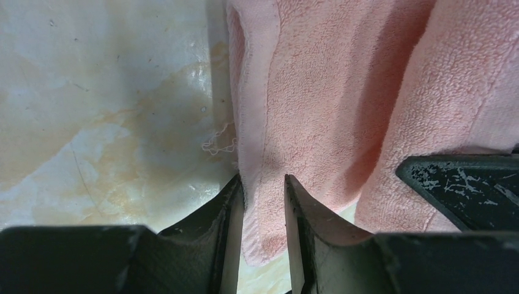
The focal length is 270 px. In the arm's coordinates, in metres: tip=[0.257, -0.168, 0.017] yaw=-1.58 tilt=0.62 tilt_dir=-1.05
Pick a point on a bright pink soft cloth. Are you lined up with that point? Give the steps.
Bright pink soft cloth: pixel (321, 50)
Spot straight below the gripper: (263, 181)
Offset right in the picture ≈ 0.028 m
Offset up in the picture ≈ 0.068 m
Picture right, in the arm's axes = (cos(yaw), sin(yaw)) = (cos(-1.58), sin(-1.58)) = (-0.009, -1.000)
Picture up, in the arm's axes = (-sin(yaw), cos(yaw)) = (1.000, -0.009)
Move = offset right · picture right + offset up · picture up = 0.028 · (-0.009, -1.000) + 0.068 · (1.000, -0.009) = (0.068, -0.029) m
New position = tip + move = (0.257, -0.168) + (0.068, -0.029) = (0.325, -0.197) m
Length of the move = √(0.068² + (-0.029)²) = 0.074 m
Lined up (within 0.02 m)? 0.074 ≥ 0.02, so no
